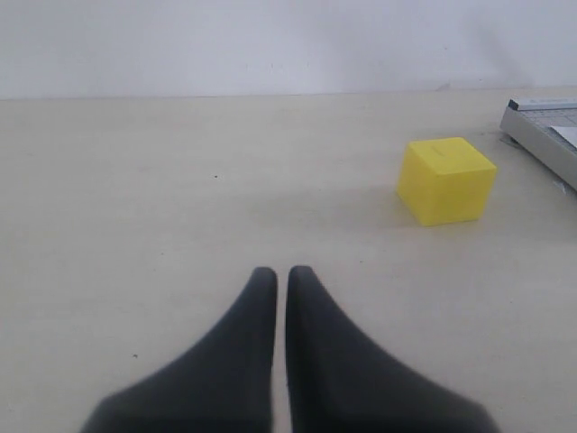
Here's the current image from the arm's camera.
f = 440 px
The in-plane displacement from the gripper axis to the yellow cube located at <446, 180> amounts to 14.1 centimetres right and 5.4 centimetres down.
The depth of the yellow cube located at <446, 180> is 39.7 centimetres.
